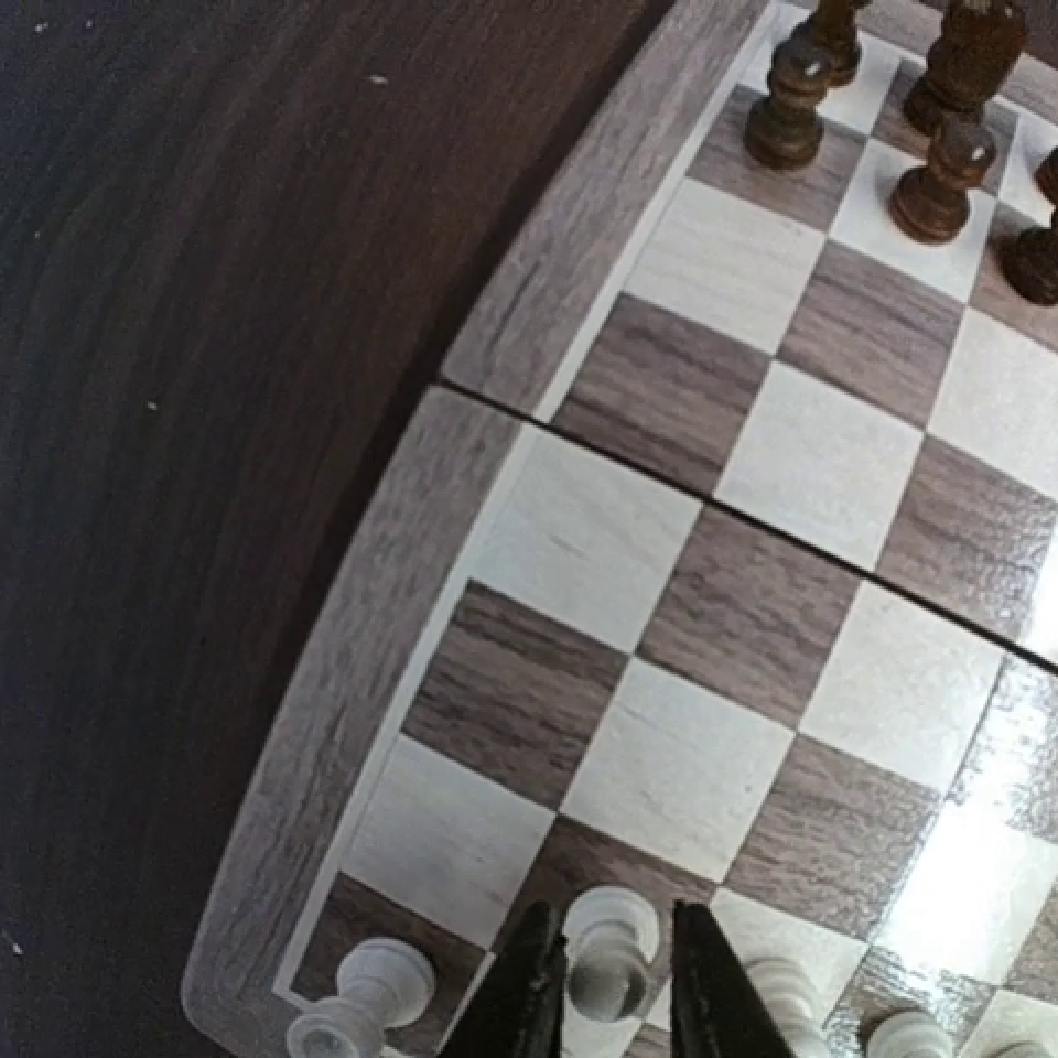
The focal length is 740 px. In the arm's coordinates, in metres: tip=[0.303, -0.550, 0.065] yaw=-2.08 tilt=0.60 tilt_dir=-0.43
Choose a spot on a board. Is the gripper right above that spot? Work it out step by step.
Board: pixel (838, 607)
Going straight down, the gripper lands at: (618, 935)
Gap right in the image ≈ 0.036 m
Gap up in the image ≈ 0.048 m
Image right, in the arm's axes = (cos(yaw), sin(yaw)) = (cos(-2.08), sin(-2.08)) = (-0.487, -0.873)
Image up, in the arm's axes = (-sin(yaw), cos(yaw)) = (0.873, -0.487)
Move = gap right × image right + gap up × image up = 0.036 × (-0.487, -0.873) + 0.048 × (0.873, -0.487) = (0.024, -0.055) m
Goal = tip + move = (0.303, -0.550) + (0.024, -0.055) = (0.327, -0.605) m
Distance to move = √(0.024² + (-0.055)²) = 0.060 m
Lined up (within 0.02 m)? 0.060 ≥ 0.02, so no
